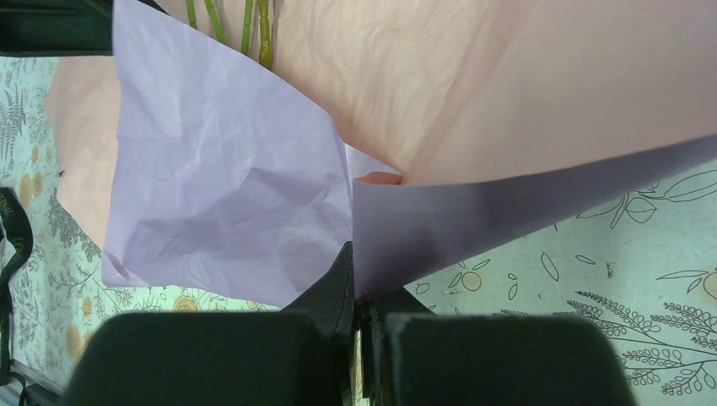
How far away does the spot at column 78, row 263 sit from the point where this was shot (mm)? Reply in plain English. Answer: 391 millimetres or so.
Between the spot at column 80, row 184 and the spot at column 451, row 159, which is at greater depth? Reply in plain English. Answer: The spot at column 80, row 184 is deeper.
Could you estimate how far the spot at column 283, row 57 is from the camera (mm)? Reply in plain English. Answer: 236 millimetres, roughly.
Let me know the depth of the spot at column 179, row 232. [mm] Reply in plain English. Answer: That's 240 millimetres.
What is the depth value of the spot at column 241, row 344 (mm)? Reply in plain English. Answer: Looks like 32 millimetres.
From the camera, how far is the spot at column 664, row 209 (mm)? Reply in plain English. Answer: 137 millimetres.
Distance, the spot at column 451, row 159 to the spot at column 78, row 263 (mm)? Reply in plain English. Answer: Somewhere around 421 millimetres.
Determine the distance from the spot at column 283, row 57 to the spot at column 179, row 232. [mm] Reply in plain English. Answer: I'd say 133 millimetres.
